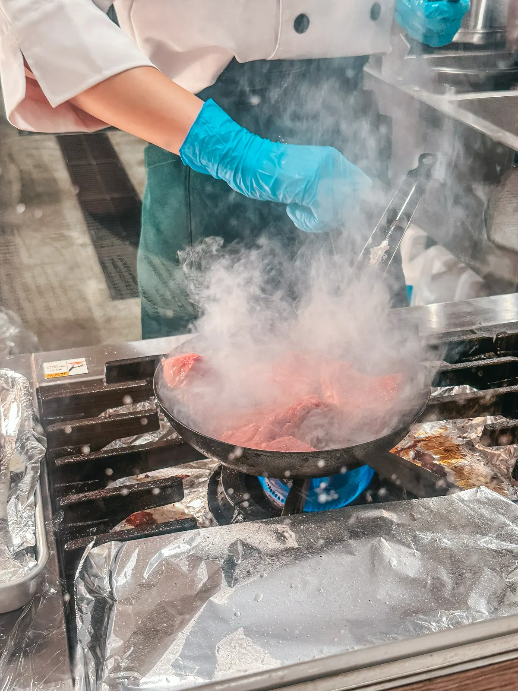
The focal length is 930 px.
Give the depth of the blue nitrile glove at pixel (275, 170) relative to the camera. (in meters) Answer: 1.089
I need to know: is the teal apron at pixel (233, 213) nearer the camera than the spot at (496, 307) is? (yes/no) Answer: No.
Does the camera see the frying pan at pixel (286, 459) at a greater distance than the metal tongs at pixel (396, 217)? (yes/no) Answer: No.
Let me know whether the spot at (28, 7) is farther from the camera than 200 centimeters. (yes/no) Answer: No.
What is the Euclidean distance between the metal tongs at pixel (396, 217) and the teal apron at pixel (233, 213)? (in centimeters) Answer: 42.2
